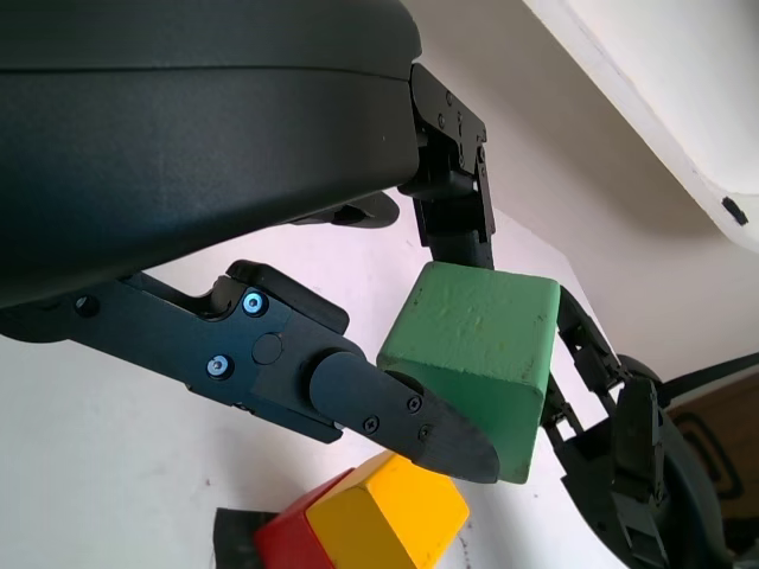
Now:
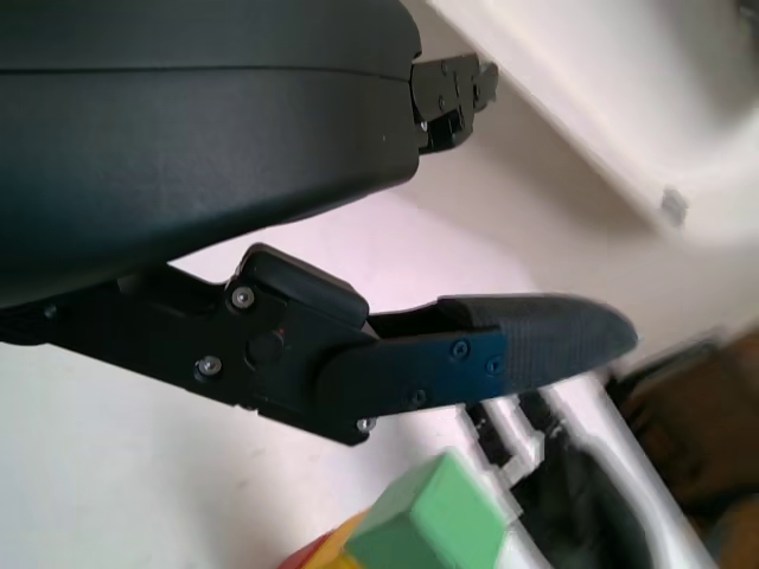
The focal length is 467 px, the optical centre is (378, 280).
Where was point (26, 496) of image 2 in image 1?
[79, 400]
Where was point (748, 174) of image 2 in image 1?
out of view
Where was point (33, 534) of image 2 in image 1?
[86, 435]
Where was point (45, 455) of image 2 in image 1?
[96, 366]
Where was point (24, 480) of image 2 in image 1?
[77, 385]
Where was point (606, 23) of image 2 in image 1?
out of view
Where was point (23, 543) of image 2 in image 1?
[76, 442]
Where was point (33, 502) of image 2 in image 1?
[85, 406]
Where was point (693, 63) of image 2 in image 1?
out of view
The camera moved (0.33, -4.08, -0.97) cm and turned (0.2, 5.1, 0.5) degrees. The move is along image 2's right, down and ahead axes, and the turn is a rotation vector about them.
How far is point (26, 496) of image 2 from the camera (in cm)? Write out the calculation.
In image 1: (79, 400)
Lens distortion: small
Without the rotation = (79, 400) rotated by (-0.2, -5.1, -0.5) degrees = (18, 413)
Disparity in y = 413 − 496 = -83 px
Pixels from centre = 413 − 280 = 133 px
Depth = (focal length × move down − pixels from centre × move ahead) / disparity = (467 × (-4.08) − 133 × (-0.97)) / (-83) = (-1905.36 − (-129.01)) / (-83) = -1776.35 / (-83) = 21.4 cm
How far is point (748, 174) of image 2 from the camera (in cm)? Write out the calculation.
In image 1: out of view, so can't triangulate
Depth by eye ≈ 71.8 cm
